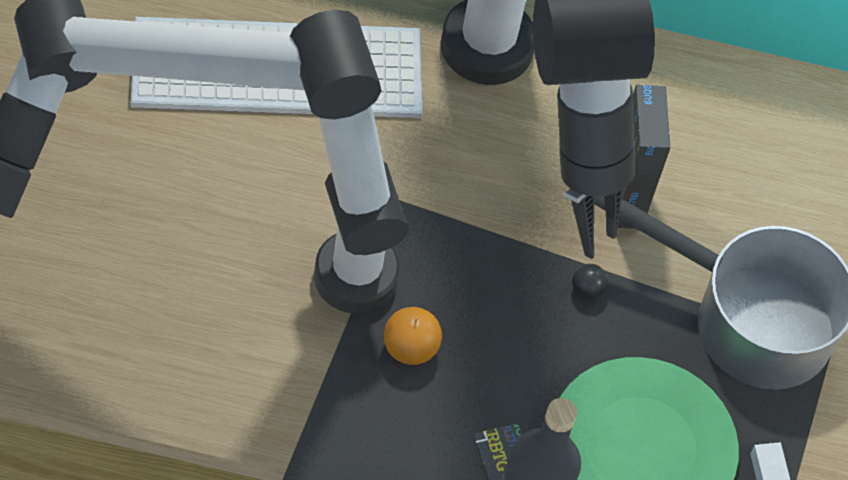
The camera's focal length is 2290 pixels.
- Which is the closer of the two, the ball near (590, 281) or the point at (609, 19)? Return JSON.
- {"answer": "point at (609, 19)"}
- The pot near (763, 300) and the ball near (590, 281): distance? (in meters) Return JSON.
- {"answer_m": 0.22}
- How far is the pot near (763, 300) from me, looking through this camera? (in meters) Return JSON.
- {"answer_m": 2.75}
- What's the additional depth of the point at (192, 209) compared with the point at (198, 75)? (in meters) Return JSON.
- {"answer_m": 0.38}
- the depth at the point at (718, 463)? (in meters) Return JSON.
- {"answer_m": 2.62}
- Measure how far the point at (455, 196) and the point at (802, 233) are from each other. (in meters) Return JSON.
- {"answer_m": 0.42}
- Let me know the depth of the point at (455, 196). (in meters) Return JSON.
- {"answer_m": 2.79}
- Work out how far the point at (802, 233) is from the camera's viewpoint. (in meters) Return JSON.
- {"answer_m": 2.70}
